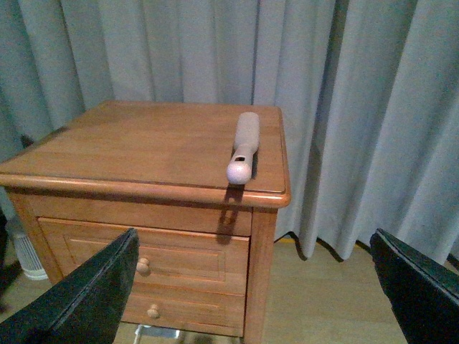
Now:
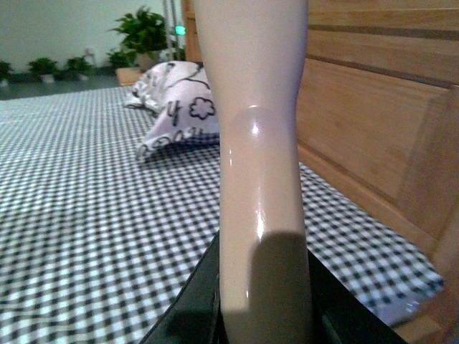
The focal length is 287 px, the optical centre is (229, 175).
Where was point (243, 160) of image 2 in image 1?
moved
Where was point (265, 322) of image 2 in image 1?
moved
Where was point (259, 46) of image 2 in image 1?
moved
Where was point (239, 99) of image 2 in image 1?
moved
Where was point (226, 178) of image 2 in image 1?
moved
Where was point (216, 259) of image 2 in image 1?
on the gripper
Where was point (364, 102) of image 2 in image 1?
out of view
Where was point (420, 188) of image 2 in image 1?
out of view
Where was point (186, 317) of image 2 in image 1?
on the gripper
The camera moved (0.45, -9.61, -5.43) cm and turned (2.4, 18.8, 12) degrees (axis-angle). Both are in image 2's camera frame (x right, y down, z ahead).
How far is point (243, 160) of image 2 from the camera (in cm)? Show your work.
In image 1: it moved, so can't triangulate
Estimated depth ≈ 8.0 cm
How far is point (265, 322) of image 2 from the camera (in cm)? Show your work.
In image 1: it moved, so can't triangulate
Estimated depth ≈ 6.5 cm
